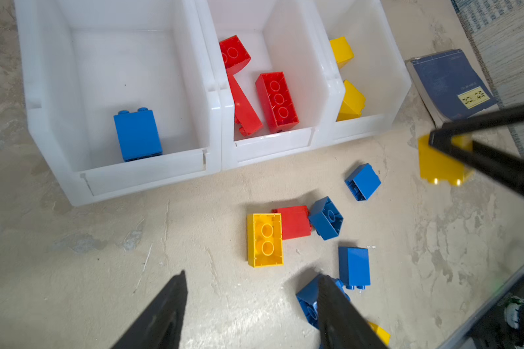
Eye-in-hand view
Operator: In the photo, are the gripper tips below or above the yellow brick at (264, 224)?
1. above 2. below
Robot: 2
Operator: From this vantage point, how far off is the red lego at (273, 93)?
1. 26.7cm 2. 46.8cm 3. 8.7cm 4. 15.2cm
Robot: 1
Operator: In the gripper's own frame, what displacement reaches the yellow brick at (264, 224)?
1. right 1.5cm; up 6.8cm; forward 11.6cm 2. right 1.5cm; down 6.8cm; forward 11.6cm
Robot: 2
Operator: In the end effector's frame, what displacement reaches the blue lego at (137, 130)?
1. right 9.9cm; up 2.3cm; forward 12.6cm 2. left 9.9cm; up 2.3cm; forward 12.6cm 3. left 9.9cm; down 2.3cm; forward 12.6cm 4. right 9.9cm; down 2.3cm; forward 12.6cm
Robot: 2
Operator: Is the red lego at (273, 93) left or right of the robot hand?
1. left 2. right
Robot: 2
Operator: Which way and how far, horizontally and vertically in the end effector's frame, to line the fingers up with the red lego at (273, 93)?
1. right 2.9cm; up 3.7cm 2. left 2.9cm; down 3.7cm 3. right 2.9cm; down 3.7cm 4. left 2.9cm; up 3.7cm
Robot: 1
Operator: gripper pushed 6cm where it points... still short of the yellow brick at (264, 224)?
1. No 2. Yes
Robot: 2
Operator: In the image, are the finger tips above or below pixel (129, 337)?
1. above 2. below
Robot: 1
